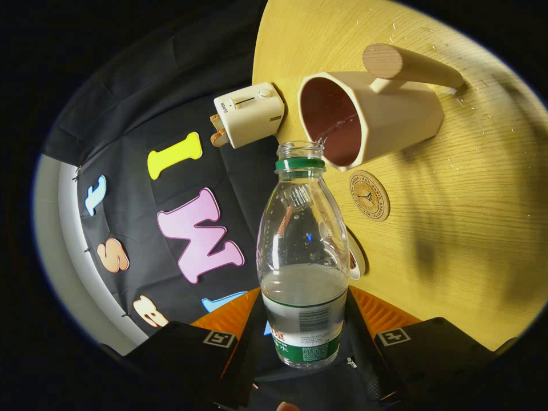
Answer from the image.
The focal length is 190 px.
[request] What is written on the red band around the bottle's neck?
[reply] The band around the neck is green, not red.
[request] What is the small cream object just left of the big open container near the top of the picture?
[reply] It is a small toy-like toaster with brown slices sticking out of it.
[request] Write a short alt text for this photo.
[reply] A gripper holds a clear plastic bottle tilted toward an open cream container on a wooden table, with colorful letters on black cloth nearby.
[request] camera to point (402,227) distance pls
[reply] about 10.6 inches
